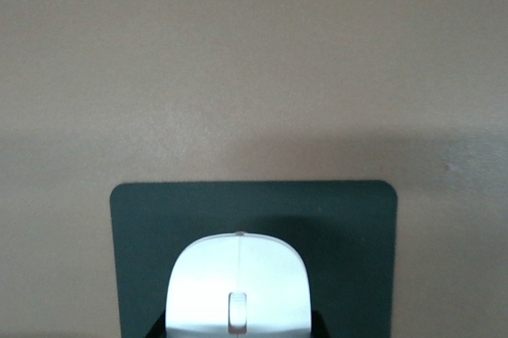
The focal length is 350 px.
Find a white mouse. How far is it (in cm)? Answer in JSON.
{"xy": [239, 307], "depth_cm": 13.1}
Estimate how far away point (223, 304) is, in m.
0.13
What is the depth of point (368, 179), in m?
0.19
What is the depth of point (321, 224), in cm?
19.5
